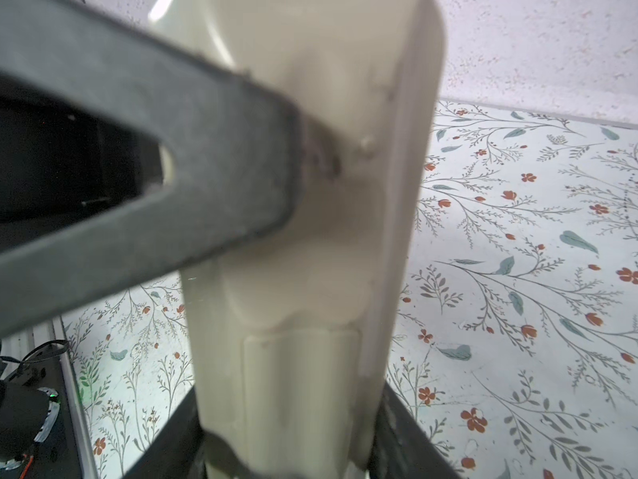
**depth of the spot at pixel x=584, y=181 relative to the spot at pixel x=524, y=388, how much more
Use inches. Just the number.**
4.5

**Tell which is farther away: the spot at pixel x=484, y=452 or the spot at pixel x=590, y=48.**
spot at pixel x=590, y=48

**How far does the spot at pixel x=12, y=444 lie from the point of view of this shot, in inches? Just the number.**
9.5

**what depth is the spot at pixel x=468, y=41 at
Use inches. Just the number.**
19.1

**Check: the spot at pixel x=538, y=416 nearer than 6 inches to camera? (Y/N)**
N

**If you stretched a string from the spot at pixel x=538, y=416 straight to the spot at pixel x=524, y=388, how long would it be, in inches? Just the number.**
0.7

